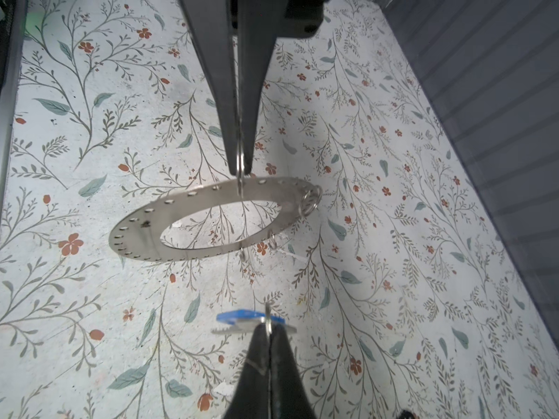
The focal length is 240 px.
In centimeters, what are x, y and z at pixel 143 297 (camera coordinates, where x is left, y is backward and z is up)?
(12.8, -21.9, -7.8)

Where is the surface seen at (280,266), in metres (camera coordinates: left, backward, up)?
(0.000, -0.280, -0.063)

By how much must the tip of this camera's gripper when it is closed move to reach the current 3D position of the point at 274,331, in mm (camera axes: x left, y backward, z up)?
(-3, 7, 6)

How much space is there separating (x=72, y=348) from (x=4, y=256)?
0.09m

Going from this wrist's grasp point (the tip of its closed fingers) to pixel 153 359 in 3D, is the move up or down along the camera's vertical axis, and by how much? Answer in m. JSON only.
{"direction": "down", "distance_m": 0.076}

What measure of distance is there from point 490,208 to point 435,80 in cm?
30.3

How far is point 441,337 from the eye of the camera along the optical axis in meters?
0.33

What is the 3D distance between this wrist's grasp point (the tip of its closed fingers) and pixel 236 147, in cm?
7.5

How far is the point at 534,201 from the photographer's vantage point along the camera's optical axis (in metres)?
0.45

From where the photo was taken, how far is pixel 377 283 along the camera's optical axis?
1.062 feet

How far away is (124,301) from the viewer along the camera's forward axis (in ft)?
0.70

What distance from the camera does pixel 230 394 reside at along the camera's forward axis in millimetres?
219

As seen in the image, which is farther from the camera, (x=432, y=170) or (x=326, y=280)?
(x=432, y=170)

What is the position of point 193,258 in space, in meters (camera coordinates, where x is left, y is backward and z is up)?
(0.092, -0.245, -0.048)

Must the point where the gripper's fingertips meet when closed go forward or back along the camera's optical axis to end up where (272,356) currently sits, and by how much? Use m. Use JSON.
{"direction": "back", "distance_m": 0.020}

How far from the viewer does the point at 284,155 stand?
0.34 metres

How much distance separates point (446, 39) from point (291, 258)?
0.61m

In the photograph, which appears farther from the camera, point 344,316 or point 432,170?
point 432,170

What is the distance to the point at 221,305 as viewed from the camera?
24.2cm

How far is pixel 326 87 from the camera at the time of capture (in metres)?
0.43

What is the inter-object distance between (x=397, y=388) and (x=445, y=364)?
8.7cm

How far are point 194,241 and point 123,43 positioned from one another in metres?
0.28

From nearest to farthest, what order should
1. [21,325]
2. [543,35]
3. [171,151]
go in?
1. [21,325]
2. [171,151]
3. [543,35]

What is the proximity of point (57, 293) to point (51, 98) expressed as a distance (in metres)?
0.20

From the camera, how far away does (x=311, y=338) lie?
10.43 inches

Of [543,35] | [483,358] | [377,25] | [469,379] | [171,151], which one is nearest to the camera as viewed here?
[171,151]
